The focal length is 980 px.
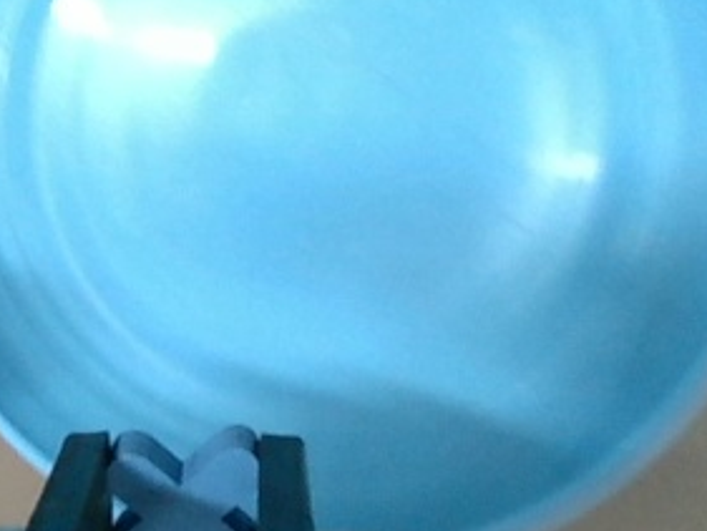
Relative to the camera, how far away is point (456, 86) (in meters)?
0.231

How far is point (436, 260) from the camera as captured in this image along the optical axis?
0.238 m

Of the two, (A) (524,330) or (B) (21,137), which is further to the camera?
(A) (524,330)

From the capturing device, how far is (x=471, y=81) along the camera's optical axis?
231mm

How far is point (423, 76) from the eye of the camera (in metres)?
0.230

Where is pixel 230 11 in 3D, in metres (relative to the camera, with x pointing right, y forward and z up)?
(-0.029, 0.223, 0.060)

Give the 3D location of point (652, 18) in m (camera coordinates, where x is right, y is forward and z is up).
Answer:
(0.068, 0.225, 0.056)

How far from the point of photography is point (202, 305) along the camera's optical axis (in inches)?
9.15

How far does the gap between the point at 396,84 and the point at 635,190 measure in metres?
0.060

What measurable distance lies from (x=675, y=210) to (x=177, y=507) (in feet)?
0.449

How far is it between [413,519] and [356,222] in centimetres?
6.9

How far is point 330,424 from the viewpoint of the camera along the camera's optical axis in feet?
0.778

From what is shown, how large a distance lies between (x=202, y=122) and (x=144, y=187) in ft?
0.068

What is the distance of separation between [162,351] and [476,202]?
0.083 meters

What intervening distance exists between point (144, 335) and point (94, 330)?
12mm

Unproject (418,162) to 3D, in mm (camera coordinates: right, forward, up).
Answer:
(15, 233, 25)

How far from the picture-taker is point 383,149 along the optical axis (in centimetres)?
23.2

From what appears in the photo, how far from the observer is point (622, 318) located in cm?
23.5

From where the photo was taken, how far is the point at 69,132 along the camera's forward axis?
22.2 cm
